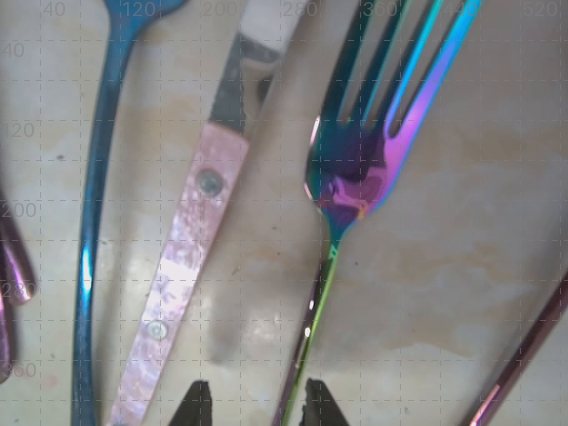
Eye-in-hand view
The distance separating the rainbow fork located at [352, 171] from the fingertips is sixty-three millimetres.
